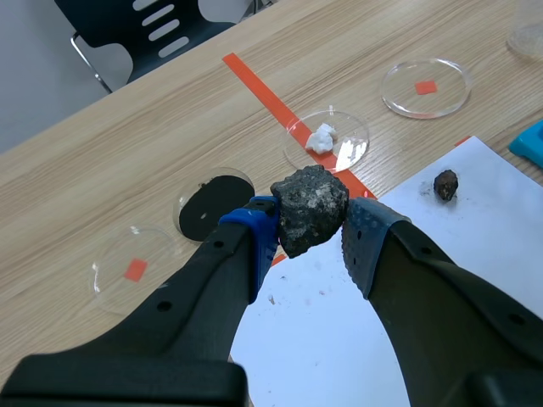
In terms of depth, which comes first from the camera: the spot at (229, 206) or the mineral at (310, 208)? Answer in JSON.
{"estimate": "mineral at (310, 208)"}
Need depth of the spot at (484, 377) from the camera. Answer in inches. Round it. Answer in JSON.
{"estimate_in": 2}
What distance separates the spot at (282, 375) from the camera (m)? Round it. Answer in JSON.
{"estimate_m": 0.25}
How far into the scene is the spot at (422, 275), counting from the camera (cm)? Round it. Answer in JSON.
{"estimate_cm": 9}
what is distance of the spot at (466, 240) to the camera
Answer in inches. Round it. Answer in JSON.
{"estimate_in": 11}
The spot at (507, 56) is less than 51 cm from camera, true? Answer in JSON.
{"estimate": true}
